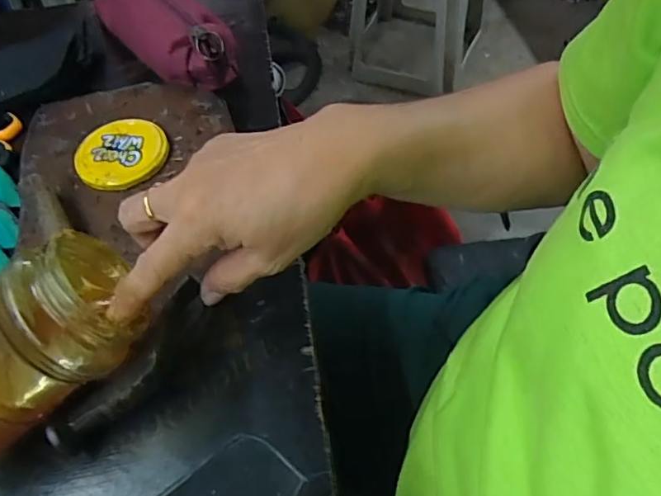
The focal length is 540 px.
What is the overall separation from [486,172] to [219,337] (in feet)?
0.655

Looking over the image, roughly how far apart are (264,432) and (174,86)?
0.315 metres

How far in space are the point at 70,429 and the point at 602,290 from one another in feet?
0.923

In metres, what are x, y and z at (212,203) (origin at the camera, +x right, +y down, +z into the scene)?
(-0.057, -0.022, 0.258)

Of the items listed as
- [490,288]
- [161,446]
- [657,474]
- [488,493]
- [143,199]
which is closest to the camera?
[657,474]

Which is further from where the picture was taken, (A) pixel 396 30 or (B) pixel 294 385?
(A) pixel 396 30

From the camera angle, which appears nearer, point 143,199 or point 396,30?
point 143,199

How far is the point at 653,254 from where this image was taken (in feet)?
0.601

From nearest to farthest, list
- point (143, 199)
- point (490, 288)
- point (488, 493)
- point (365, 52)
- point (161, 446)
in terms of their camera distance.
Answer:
point (488, 493), point (143, 199), point (161, 446), point (490, 288), point (365, 52)

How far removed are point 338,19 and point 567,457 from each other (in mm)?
1793

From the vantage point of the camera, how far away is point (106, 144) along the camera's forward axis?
0.424 metres

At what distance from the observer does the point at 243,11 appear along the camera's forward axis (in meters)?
0.570

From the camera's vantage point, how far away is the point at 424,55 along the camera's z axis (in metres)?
1.745

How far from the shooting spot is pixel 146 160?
413 millimetres

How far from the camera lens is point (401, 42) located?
170.3cm

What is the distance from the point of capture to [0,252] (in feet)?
1.311

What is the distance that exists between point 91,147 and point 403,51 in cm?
146.8

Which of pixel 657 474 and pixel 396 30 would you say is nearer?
pixel 657 474

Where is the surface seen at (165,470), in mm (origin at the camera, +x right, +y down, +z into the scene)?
(-94, 126, 312)

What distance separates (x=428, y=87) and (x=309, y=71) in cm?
38.0

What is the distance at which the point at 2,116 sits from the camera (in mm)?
471

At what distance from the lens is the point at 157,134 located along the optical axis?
0.430 meters

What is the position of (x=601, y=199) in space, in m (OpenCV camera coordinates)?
(0.101, -0.019, 0.203)
